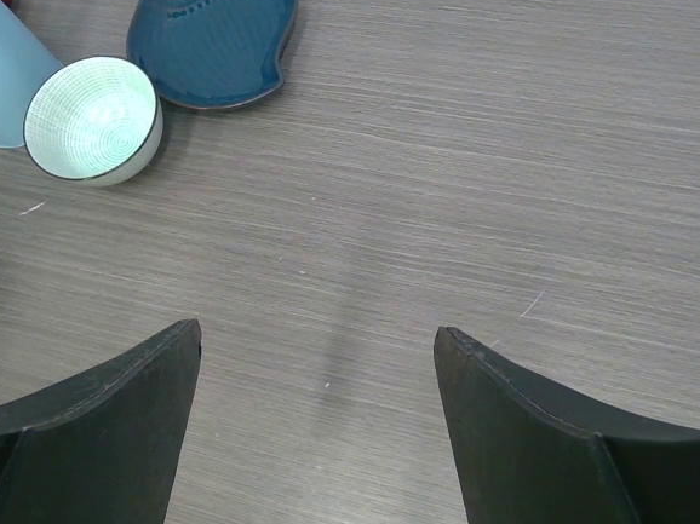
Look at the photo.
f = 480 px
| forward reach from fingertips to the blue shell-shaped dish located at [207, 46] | 35.2 centimetres |
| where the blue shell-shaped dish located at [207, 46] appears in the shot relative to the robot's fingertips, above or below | above |
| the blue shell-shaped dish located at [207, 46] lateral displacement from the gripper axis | left by 10.4 centimetres |
